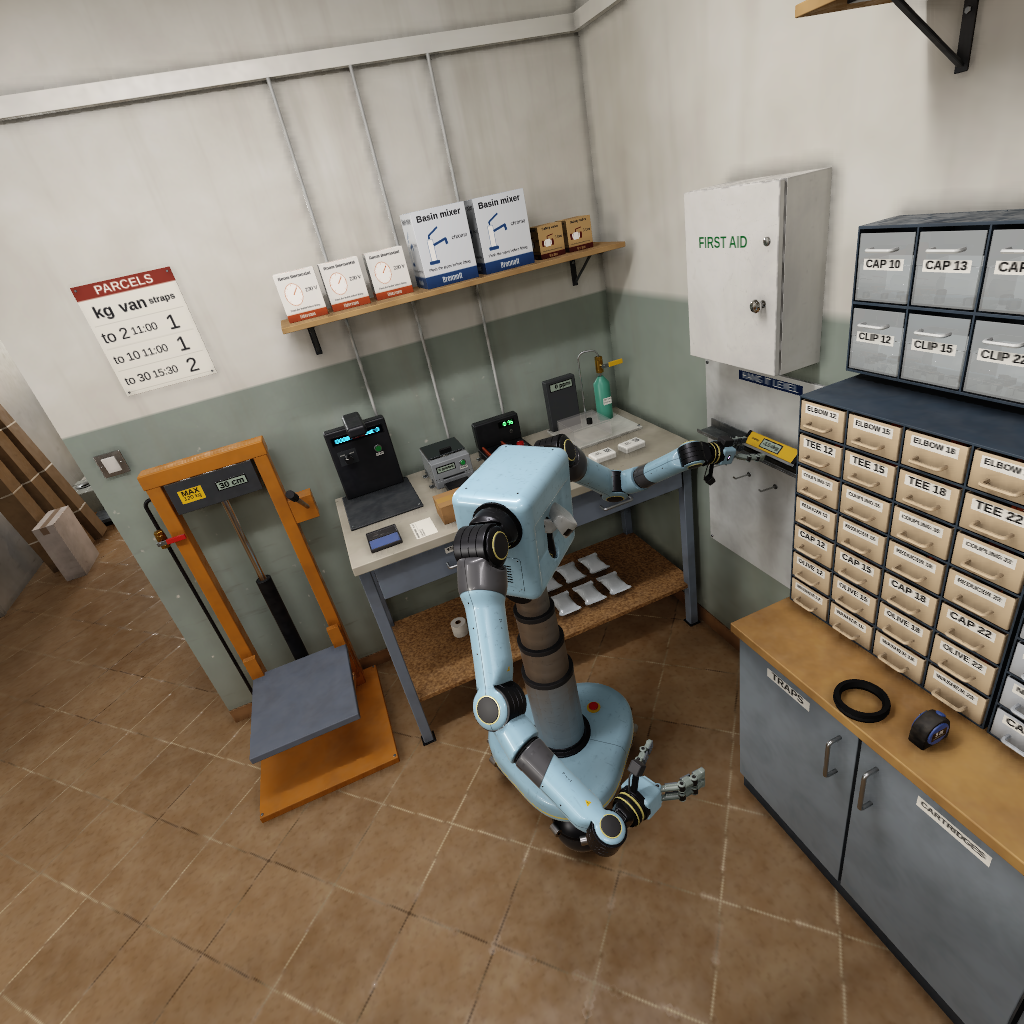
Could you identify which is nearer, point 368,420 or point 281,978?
point 281,978

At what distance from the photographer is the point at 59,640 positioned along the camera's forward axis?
3.560 metres

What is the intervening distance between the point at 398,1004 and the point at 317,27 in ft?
9.446

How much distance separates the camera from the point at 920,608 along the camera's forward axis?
1.208 meters

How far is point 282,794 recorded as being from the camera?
7.218 feet

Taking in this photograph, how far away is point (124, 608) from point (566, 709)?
3.364 meters

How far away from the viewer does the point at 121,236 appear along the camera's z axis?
180.4cm

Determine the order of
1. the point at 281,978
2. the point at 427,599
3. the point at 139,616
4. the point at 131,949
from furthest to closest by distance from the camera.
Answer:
the point at 139,616
the point at 427,599
the point at 131,949
the point at 281,978

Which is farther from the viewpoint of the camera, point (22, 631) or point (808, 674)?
point (22, 631)

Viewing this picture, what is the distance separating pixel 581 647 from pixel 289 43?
8.068ft

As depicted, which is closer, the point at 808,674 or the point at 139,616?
the point at 808,674

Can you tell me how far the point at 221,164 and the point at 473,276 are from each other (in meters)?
0.861

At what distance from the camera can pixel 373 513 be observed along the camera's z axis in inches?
85.12

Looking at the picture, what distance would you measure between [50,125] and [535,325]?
1.652 meters

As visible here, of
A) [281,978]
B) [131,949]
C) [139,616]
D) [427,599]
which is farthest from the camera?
[139,616]

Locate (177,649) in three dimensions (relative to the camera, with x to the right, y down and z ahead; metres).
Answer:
(-1.893, 0.778, 3.229)

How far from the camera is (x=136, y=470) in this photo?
2.079m

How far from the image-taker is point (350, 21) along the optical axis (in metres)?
1.797

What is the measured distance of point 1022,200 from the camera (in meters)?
1.016

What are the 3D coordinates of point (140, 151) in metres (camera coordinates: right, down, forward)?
(-1.133, -1.100, 1.740)

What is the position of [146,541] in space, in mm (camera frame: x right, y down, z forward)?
(-1401, 113, 2187)

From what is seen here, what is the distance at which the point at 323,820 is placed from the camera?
210.2cm

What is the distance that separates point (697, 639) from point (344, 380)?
184.9cm
